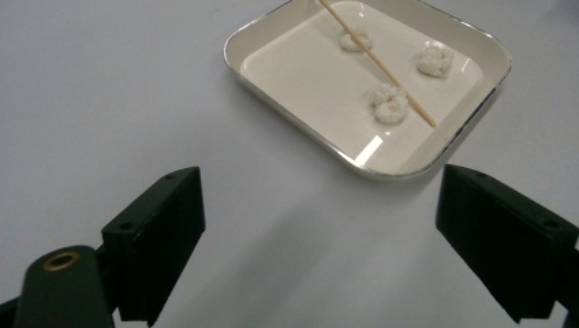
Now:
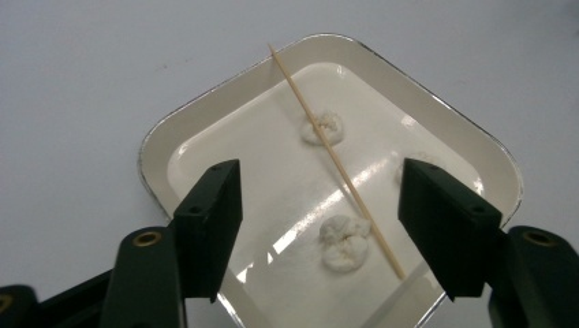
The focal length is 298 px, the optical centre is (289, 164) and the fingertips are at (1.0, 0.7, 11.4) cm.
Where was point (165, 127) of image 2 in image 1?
[236, 39]
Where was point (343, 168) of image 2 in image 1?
[380, 62]
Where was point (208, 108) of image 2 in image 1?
[265, 29]
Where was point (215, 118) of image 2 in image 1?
[269, 38]
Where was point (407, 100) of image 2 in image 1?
[418, 20]
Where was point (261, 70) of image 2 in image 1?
[300, 4]
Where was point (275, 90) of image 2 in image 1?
[311, 21]
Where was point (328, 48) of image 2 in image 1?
out of view
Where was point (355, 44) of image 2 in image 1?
out of view
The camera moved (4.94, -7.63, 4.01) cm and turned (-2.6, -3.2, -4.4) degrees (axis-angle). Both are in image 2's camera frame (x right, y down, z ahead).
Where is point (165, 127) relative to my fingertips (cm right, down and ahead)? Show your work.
Same point in image 1: (236, 39)
Lens distortion: small
With the camera's turn undone = (236, 39) rotated by (2.6, 3.2, 4.4) degrees = (262, 21)
Shift in y = 21 - 127 = -106 px
Pixels from centre = 21 - 164 = -143 px
Depth = (focal length · move down - pixels from centre · move ahead) / shift = (298 · (-7.63) - (-143) · 4.01) / (-106) = (-2273.74 - (-573.43)) / (-106) = -1700.31 / (-106) = 16.0 cm
Right of the camera = (x - centre x) · depth / focal length = (165 - 289) · 16.0 / 298 = -6.7 cm
Down from the camera = (y - centre y) · depth / focal length = (127 - 164) · 16.0 / 298 = -2.0 cm
Offset = (right, down, depth) - fingertips = (-6.7, -2.0, 16.0) - (1.0, 0.7, 11.4) = (-7.7, -2.7, 4.6) cm
If I closed now, would that point be between the fingertips? no
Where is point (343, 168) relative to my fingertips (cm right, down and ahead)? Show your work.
Same point in image 1: (380, 62)
Lens distortion: small
With the camera's turn undone = (380, 62) rotated by (2.6, 3.2, 4.4) degrees = (409, 53)
Shift in y = 53 - 168 = -115 px
Pixels from centre = 53 - 164 = -111 px
Depth = (focal length · move down - pixels from centre · move ahead) / shift = (298 · (-7.63) - (-111) · 4.01) / (-115) = (-2273.74 - (-445.11)) / (-115) = -1828.63 / (-115) = 15.9 cm
Right of the camera = (x - centre x) · depth / focal length = (343 - 289) · 15.9 / 298 = 2.9 cm
Down from the camera = (y - centre y) · depth / focal length = (168 - 164) · 15.9 / 298 = 0.2 cm
Offset = (right, down, depth) - fingertips = (2.9, 0.2, 15.9) - (1.0, 0.7, 11.4) = (1.9, -0.5, 4.5) cm
If I closed now, would that point be between the fingertips? no
